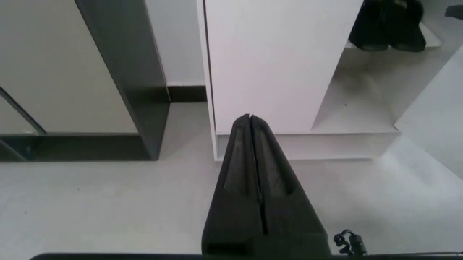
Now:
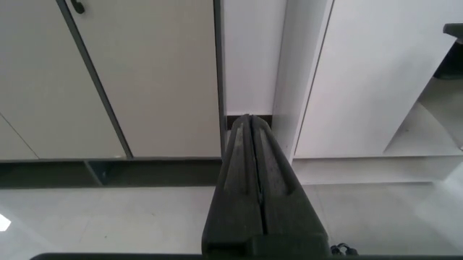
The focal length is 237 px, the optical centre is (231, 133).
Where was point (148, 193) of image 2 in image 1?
[76, 168]
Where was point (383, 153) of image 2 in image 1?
[312, 130]
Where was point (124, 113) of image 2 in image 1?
[13, 88]
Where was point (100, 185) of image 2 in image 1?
[24, 160]
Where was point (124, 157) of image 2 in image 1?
[35, 132]
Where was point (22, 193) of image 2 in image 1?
out of view
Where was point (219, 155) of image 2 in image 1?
[136, 131]
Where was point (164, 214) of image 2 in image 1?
[89, 189]
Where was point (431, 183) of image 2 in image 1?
[370, 160]
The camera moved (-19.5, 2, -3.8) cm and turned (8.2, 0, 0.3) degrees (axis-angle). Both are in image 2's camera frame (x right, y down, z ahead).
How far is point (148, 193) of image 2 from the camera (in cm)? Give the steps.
In image 1: (76, 168)
Lens distortion: small
With the camera's turn undone = (76, 168) rotated by (-8.2, 0, -0.3) degrees = (71, 205)
Shift in x = 71 − 148 = -77 px
Pixels from centre = 71 − 231 = -160 px
Depth = (focal length × move right − pixels from centre × move ahead) / shift = (237 × (-19.5) − (-160) × (-3.8)) / (-77) = (-4621.5 − 608) / (-77) = -5229.5 / (-77) = 67.9 cm
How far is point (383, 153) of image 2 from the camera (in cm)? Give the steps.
In image 1: (312, 130)
Lens distortion: small
With the camera's turn undone = (312, 130) rotated by (-8.2, 0, -0.3) degrees = (313, 164)
Shift in x = 313 − 383 = -70 px
Pixels from centre = 313 − 231 = 82 px
Depth = (focal length × move right − pixels from centre × move ahead) / shift = (237 × (-19.5) − 82 × (-3.8)) / (-70) = (-4621.5 − (-311.6)) / (-70) = -4309.9 / (-70) = 61.6 cm
